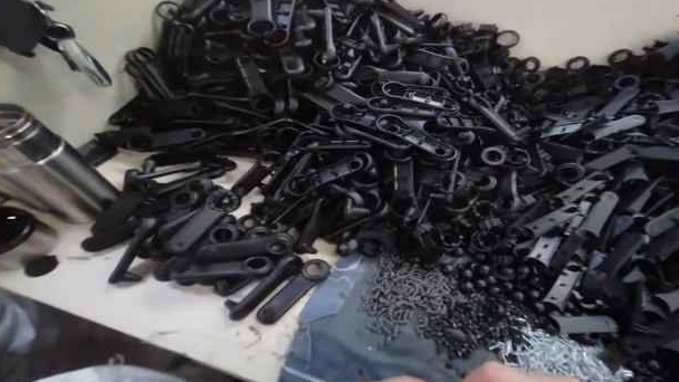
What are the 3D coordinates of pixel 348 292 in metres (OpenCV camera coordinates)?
(0.014, 0.143, 0.392)

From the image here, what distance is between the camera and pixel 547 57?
0.466 metres

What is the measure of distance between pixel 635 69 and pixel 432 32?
0.282 meters

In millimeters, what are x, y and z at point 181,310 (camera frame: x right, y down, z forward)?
(-152, 155, 381)

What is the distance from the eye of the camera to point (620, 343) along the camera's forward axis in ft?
1.118

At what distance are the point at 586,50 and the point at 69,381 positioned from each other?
779 mm

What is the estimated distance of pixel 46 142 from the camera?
0.340m

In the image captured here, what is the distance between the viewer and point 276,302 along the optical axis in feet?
1.248

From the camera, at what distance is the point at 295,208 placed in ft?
1.431

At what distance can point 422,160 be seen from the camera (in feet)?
1.253

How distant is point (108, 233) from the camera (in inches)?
16.51

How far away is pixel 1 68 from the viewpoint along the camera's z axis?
37.1cm

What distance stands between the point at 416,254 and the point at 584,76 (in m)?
0.414

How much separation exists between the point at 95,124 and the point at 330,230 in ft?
1.204

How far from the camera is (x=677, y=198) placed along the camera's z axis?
35.4cm

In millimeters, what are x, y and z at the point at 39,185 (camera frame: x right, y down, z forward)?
(-287, -10, 375)

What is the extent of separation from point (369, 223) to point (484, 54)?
1.158ft

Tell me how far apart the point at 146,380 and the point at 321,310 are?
0.196m
